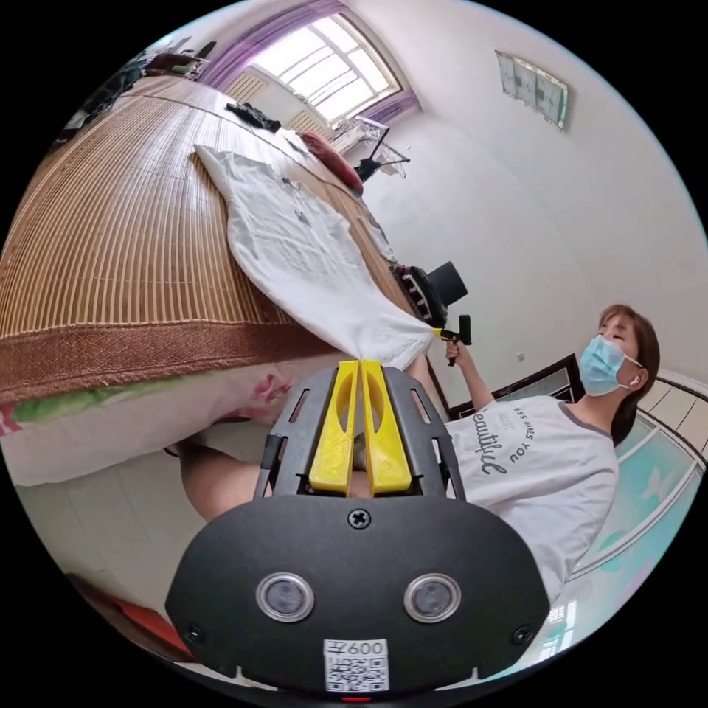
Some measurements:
Depth difference? pixel [330, 377] vs. pixel [315, 448]. Use a full sentence.
=> Along the depth axis, pixel [330, 377] lies beyond pixel [315, 448] by 3.3 cm.
Which of pixel [268, 540] and pixel [296, 469] is the camera farther from? Use a full sentence.
=> Of pixel [268, 540] and pixel [296, 469], the more distant from the viewpoint is pixel [296, 469].
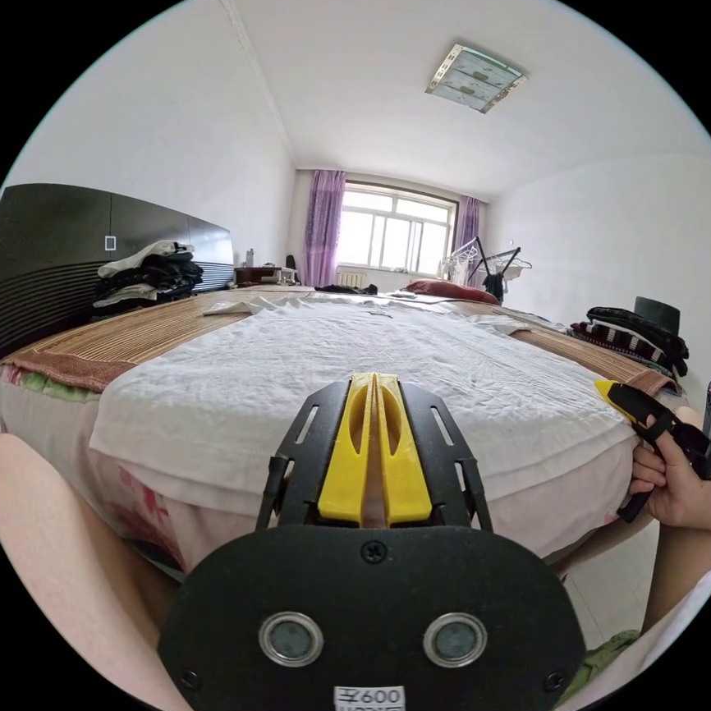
Depth difference? pixel [474, 187] vs. pixel [552, 211]. Use a full sentence.
=> Along the depth axis, pixel [474, 187] lies beyond pixel [552, 211] by 130.4 cm.
Which of pixel [448, 202] and pixel [333, 456] is the camera farther from? Use a full sentence.
=> Of pixel [448, 202] and pixel [333, 456], the more distant from the viewpoint is pixel [448, 202].
